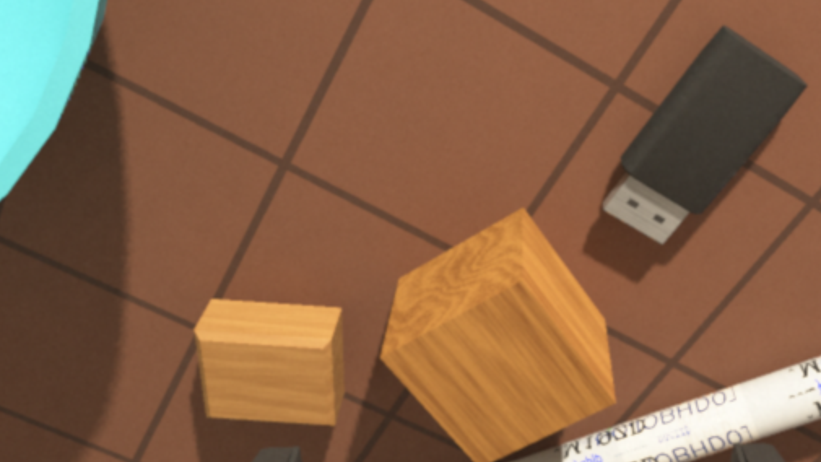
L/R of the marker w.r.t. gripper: right
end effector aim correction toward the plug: 0.033 m to the right, 0.043 m up
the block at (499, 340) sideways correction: 0.003 m to the left
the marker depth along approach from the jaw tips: 0.033 m
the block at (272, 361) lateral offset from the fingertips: 0.049 m to the left
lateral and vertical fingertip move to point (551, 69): 0.007 m to the right, 0.052 m up
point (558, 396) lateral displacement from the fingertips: 0.008 m to the right
